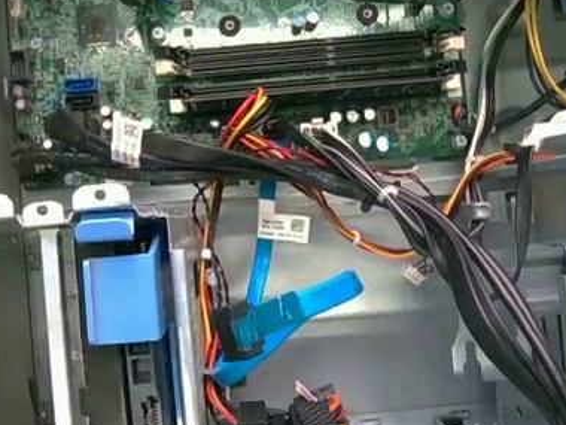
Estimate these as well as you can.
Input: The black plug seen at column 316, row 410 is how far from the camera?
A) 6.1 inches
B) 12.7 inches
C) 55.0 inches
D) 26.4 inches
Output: A) 6.1 inches
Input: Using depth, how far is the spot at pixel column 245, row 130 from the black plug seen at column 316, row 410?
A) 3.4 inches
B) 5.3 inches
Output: B) 5.3 inches
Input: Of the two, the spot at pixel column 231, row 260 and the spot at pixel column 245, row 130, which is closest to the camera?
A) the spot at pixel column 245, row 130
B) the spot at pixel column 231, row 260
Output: A) the spot at pixel column 245, row 130
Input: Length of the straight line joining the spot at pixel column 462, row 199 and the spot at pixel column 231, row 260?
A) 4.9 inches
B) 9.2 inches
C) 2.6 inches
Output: A) 4.9 inches
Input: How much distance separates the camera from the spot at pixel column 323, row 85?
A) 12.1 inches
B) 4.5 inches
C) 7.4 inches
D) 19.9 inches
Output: A) 12.1 inches
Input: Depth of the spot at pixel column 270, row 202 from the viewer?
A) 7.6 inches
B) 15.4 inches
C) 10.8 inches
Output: C) 10.8 inches
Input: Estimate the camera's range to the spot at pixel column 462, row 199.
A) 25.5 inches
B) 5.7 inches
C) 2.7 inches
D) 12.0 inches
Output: D) 12.0 inches
